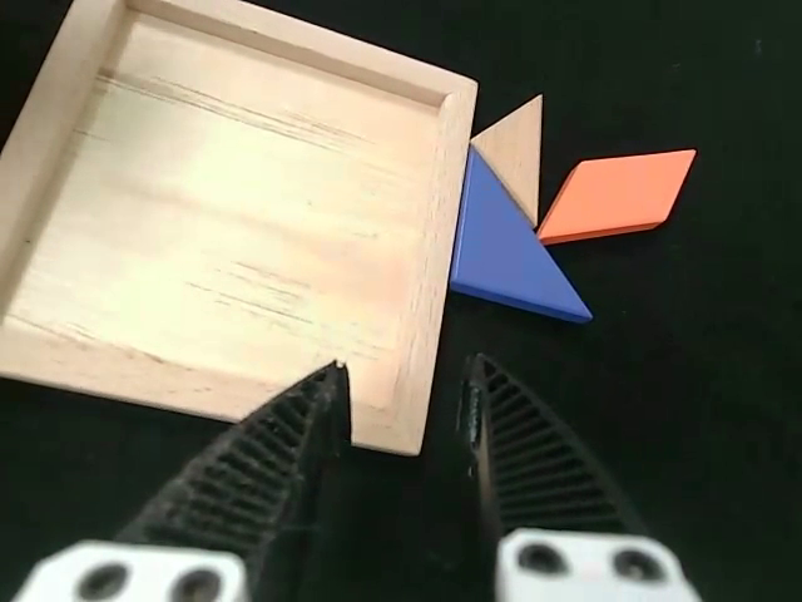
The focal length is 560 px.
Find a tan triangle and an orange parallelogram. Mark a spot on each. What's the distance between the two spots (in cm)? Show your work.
Tan triangle: at (516, 151), depth ≈ 18.8 cm
Orange parallelogram: at (617, 193), depth ≈ 18.9 cm
Gap across the image ≈ 3.6 cm
Depth gap = 18.9 - 18.8 = 0.1 cm
Straight-line distance = sqrt(gap across the image^2 + depth gap^2) = sqrt(3.6^2 + 0.1^2) = 3.6 cm
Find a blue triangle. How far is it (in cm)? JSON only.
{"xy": [508, 251], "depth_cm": 17.7}
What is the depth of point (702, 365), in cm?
18.6
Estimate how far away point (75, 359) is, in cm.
14.2
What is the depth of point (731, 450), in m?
0.181
